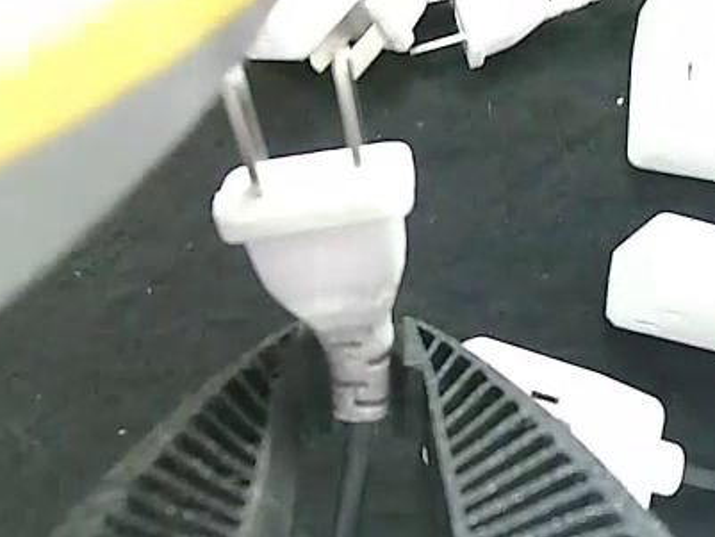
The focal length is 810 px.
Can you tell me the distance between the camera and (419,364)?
112mm

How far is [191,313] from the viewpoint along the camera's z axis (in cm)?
19.0

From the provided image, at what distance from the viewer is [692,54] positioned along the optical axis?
7.66 inches

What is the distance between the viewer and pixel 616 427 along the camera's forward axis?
17.3 centimetres

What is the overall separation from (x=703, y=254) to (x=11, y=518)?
0.520ft

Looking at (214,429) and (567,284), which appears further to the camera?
(567,284)

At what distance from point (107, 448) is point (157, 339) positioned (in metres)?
0.03

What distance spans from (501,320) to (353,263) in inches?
3.84

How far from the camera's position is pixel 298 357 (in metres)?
0.12

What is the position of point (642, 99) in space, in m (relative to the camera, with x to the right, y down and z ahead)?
(0.072, -0.043, 0.199)

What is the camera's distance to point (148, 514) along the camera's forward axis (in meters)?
0.09

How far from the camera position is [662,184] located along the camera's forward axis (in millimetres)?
205

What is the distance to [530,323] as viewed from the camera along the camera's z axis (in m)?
0.20

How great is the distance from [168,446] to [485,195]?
124 millimetres

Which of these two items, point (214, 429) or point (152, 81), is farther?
point (214, 429)

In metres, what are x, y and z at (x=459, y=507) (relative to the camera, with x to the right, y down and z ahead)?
(0.011, 0.026, 0.089)

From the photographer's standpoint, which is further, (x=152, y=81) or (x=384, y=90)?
(x=384, y=90)
